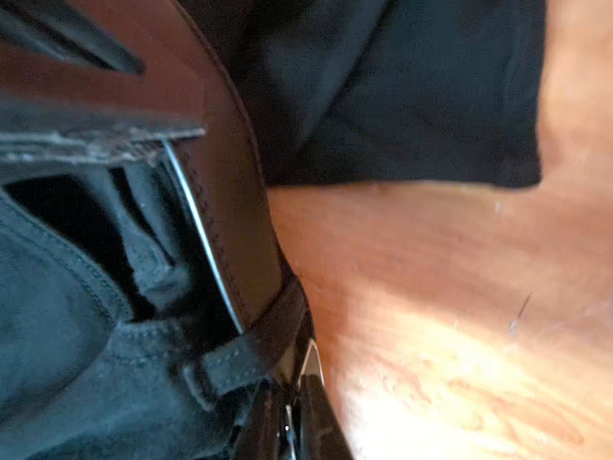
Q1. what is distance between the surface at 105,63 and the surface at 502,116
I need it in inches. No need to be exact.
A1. 6

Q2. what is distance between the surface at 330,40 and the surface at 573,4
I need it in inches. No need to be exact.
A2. 4

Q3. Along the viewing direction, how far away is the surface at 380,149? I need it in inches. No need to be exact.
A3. 6

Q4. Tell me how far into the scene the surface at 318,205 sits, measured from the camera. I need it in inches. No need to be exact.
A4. 6

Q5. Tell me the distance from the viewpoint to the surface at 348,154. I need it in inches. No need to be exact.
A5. 6

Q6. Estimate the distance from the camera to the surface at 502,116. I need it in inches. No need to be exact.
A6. 6

